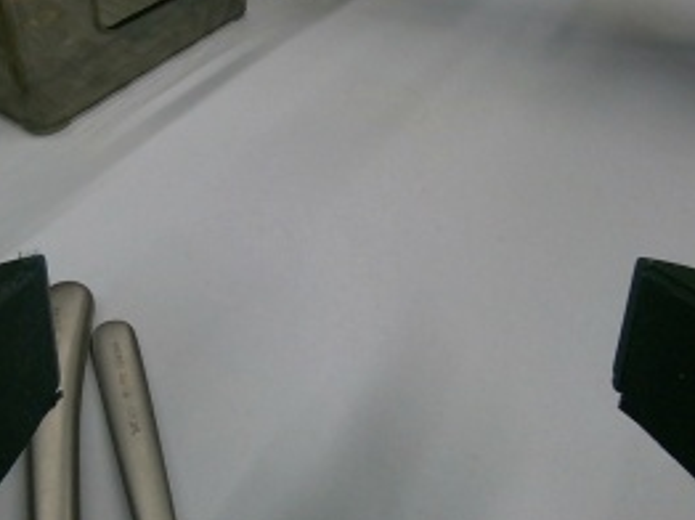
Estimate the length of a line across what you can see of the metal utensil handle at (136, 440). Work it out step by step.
Actual size ~ 1.1 cm
Edges: (115, 445), (157, 436)
Size in pixels = sqrt((157 - 115)**2 + (445 - 436)**2) = 43 px
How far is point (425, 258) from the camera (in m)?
0.22
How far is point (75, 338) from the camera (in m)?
0.17
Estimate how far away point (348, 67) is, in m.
0.30
